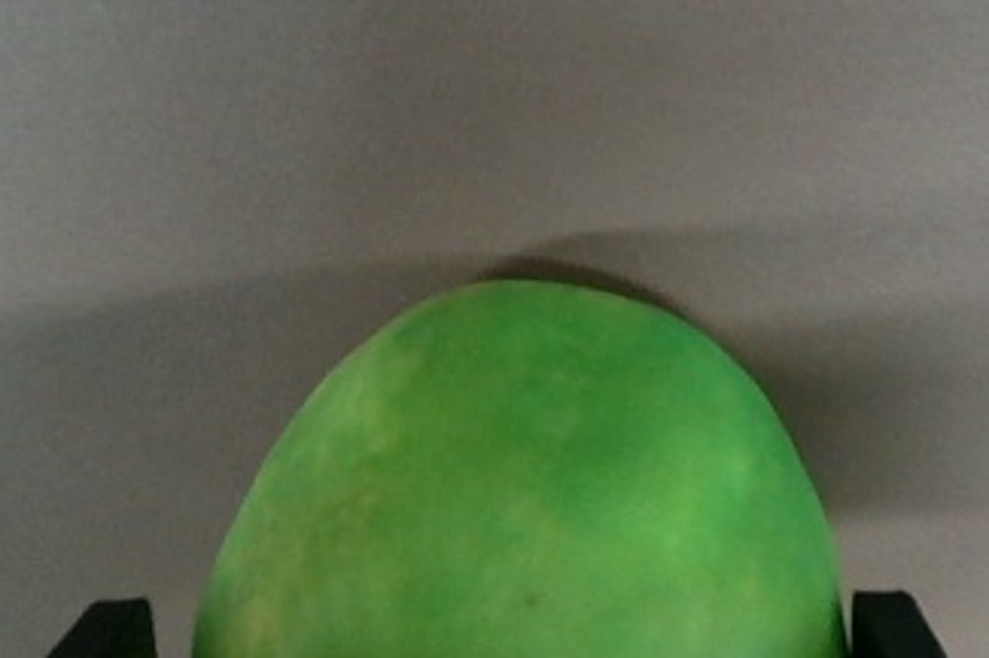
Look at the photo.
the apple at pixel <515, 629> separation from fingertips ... 0.049 meters
